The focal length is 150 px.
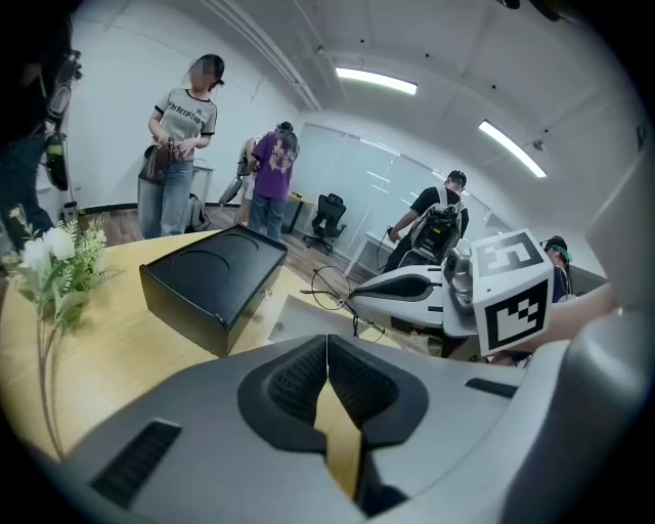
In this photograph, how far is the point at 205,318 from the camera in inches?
5.64

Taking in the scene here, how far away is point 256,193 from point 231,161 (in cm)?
192.7

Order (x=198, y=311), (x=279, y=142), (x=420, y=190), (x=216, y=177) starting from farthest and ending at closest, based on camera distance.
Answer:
(x=420, y=190) → (x=216, y=177) → (x=279, y=142) → (x=198, y=311)

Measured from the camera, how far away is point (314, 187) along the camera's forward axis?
338.8cm

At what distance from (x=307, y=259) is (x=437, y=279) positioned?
7.937ft

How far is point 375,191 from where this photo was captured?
305.5 centimetres

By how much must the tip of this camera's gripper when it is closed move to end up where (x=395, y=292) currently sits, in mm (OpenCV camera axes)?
(80, -11, 81)

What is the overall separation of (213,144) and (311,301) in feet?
10.396

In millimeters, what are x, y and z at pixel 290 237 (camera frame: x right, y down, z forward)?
(-757, -428, 3013)

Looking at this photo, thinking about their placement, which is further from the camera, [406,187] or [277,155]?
[406,187]

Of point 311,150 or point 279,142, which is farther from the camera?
point 311,150

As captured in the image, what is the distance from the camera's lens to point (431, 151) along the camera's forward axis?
2.547m

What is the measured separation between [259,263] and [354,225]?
321.9 centimetres

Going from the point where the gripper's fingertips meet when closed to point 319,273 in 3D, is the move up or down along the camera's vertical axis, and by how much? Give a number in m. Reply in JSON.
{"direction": "down", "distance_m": 0.162}

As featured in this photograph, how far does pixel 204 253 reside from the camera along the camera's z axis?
0.218 m

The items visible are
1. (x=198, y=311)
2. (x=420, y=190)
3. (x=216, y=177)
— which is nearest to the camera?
(x=198, y=311)

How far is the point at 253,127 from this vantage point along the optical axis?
233.5 centimetres

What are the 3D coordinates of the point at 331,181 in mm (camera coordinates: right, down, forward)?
(62, -1745, 3260)

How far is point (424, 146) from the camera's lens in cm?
256.6

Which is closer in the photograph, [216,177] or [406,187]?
[216,177]

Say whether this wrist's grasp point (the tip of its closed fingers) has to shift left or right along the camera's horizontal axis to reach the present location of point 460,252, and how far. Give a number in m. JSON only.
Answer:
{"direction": "right", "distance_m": 0.126}

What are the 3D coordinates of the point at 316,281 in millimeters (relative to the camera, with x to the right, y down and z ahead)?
(-154, 300, 2048)

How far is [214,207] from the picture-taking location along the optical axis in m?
2.623

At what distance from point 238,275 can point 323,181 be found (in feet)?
11.707

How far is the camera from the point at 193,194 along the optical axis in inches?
59.08

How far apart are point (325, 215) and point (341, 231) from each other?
52.7 centimetres

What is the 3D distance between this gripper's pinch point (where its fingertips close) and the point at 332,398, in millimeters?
181
